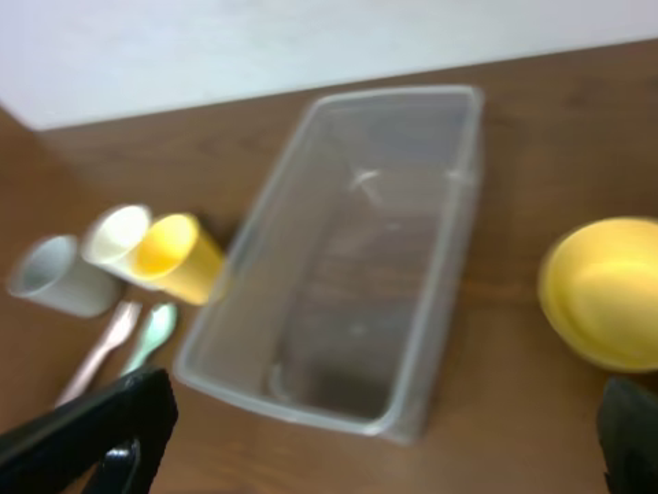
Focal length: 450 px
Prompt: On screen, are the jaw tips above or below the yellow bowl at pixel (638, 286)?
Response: below

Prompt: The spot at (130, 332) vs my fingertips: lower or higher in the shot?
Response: higher

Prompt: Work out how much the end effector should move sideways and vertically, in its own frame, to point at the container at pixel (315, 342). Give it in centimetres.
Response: left 6.3 centimetres; down 19.0 centimetres

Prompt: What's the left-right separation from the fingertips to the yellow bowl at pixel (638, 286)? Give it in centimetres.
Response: right 20.6 centimetres

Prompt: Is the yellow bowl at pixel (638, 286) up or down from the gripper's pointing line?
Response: down

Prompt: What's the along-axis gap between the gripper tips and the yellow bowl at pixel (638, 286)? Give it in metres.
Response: 0.240 metres

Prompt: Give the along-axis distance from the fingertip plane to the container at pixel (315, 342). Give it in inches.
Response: 10.9 inches

